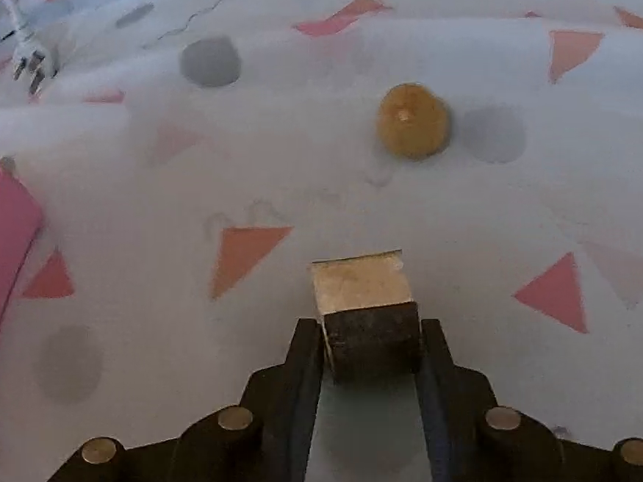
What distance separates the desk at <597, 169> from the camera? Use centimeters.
15.8 cm.
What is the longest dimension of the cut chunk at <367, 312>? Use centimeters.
3.2 cm.
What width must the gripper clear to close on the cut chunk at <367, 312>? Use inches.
0.9 in.
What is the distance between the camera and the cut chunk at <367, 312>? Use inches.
4.1 in.
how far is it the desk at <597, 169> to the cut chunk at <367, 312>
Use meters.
0.111 m.
